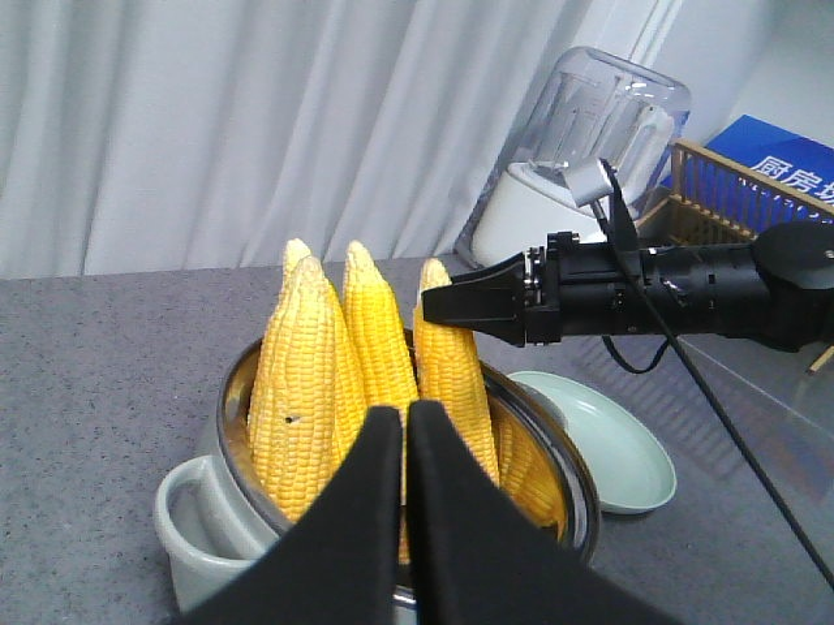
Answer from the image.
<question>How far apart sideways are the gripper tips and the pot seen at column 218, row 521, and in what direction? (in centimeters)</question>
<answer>8.7cm to the left.</answer>
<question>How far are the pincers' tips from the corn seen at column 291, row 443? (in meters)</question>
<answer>Around 0.254m.</answer>
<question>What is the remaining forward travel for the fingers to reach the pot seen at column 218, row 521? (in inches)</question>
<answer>Around 6.1in.</answer>
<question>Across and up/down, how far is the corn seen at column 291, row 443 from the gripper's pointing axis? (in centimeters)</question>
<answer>5.8cm to the left, then 14.1cm down.</answer>
